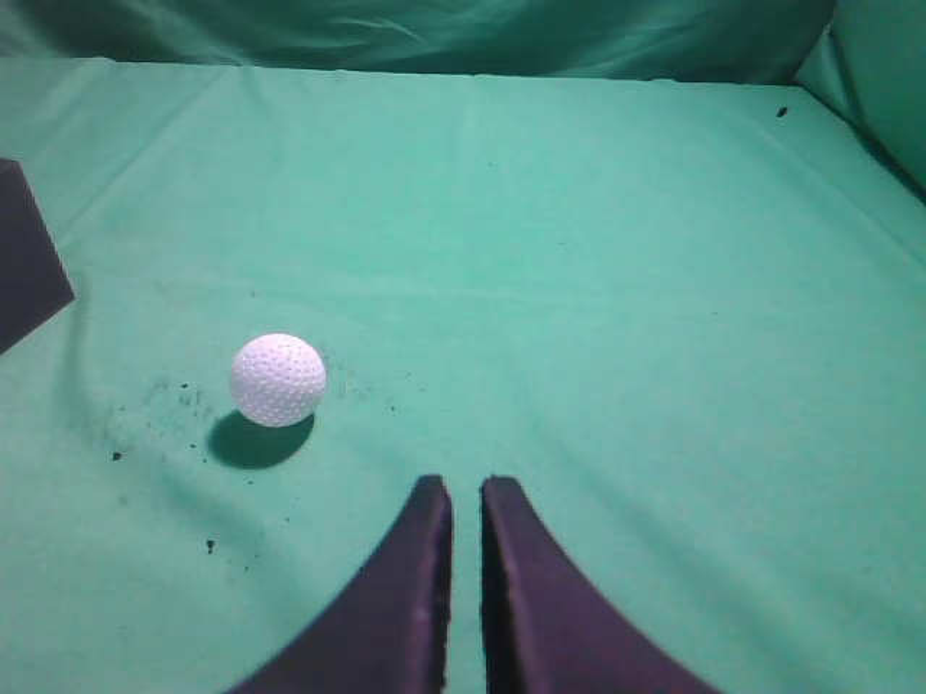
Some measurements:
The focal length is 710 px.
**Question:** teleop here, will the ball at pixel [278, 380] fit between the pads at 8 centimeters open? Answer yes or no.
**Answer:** Yes.

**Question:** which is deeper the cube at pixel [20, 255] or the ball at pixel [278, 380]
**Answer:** cube

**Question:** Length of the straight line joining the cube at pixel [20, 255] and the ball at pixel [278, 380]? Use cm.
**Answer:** 15.9

